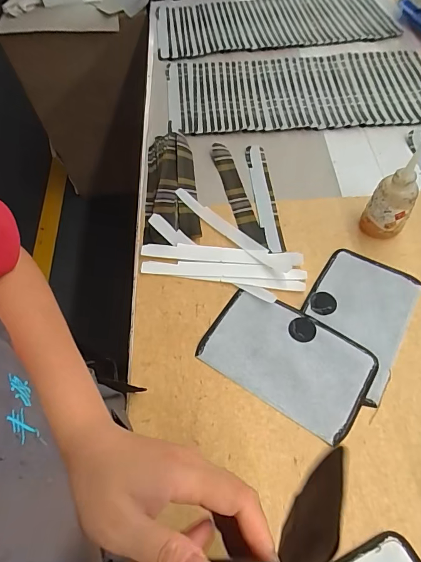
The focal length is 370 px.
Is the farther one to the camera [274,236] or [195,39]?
[195,39]

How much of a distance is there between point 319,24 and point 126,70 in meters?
0.568

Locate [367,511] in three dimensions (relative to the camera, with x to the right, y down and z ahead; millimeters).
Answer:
(177, 260, 421)

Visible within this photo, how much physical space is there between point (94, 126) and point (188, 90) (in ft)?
2.121

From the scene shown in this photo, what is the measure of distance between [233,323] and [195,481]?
35.3 centimetres

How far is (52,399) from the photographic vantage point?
0.792 feet

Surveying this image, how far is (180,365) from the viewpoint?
1.706 feet

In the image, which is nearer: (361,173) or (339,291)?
(339,291)

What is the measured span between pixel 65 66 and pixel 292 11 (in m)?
0.734

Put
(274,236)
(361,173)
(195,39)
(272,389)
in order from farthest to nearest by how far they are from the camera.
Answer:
(195,39)
(361,173)
(274,236)
(272,389)

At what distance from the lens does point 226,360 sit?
52.1 cm

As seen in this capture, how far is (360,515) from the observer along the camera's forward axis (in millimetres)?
419

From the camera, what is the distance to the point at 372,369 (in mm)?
501

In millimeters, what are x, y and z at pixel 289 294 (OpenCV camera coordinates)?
(119, 20, 566)

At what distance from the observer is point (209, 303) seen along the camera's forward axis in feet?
1.859

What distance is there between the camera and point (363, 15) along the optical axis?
0.962 meters

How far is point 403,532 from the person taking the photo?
0.411 meters

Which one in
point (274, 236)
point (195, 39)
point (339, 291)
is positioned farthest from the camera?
point (195, 39)

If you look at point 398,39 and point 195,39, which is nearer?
point 398,39

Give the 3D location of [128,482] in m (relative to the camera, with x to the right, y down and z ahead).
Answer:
(-0.044, 0.107, 0.199)

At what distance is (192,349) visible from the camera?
533mm

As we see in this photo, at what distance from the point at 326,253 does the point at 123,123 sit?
3.345 ft

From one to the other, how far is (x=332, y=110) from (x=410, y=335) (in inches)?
18.95
